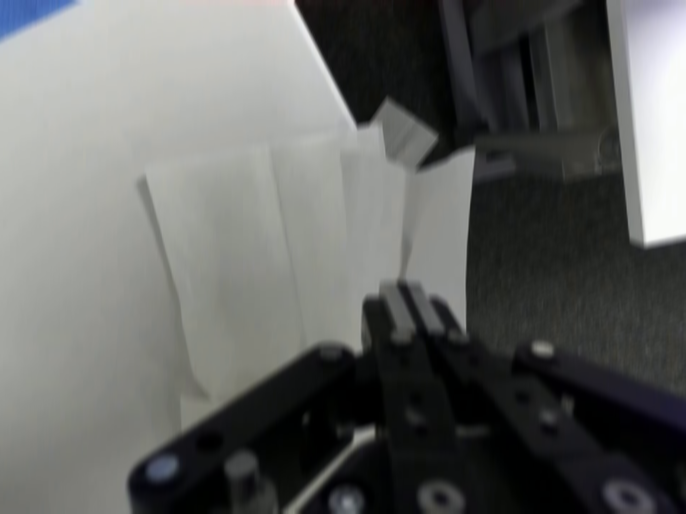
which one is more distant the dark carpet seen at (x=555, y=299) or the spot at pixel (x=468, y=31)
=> dark carpet seen at (x=555, y=299)
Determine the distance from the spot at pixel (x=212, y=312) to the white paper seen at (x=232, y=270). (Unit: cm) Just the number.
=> 3.4
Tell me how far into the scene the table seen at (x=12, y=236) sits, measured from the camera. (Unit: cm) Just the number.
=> 33.0
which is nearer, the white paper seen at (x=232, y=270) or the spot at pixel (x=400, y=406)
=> spot at pixel (x=400, y=406)
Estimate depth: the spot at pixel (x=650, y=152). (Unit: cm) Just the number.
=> 46.1
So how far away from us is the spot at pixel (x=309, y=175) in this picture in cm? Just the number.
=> 31.5
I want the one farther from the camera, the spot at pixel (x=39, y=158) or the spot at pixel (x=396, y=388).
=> spot at pixel (x=39, y=158)
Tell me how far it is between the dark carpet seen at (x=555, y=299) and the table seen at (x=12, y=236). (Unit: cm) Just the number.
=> 119.2
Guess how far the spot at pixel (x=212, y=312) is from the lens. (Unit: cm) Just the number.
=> 33.7
